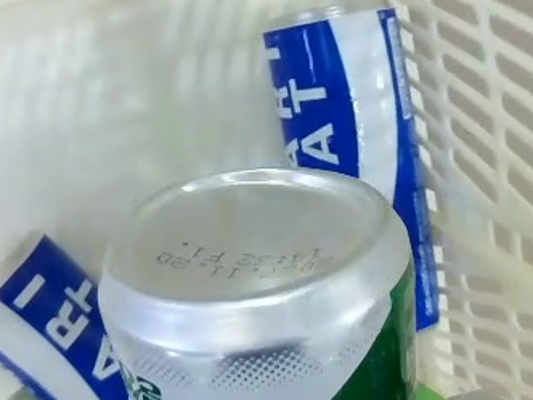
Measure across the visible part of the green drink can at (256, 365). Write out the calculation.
True size ≈ 4.9 cm
Edge pixels: (122, 368), (408, 362)
Apparent size = √((408 − 122)² + (368 − 362)²) = 286 px
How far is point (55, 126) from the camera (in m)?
0.234
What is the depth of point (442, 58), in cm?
20.0
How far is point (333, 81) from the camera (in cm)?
20.1
